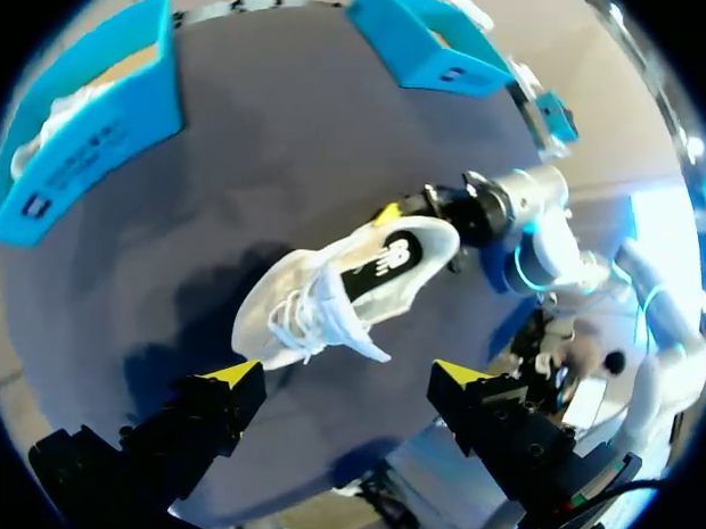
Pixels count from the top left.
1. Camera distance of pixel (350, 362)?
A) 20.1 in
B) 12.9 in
B)
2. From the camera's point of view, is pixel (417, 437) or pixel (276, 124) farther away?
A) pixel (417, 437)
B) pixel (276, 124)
A)
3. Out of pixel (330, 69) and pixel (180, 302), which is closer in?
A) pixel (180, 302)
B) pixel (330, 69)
A)
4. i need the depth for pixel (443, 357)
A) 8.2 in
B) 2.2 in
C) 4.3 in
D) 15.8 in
D)
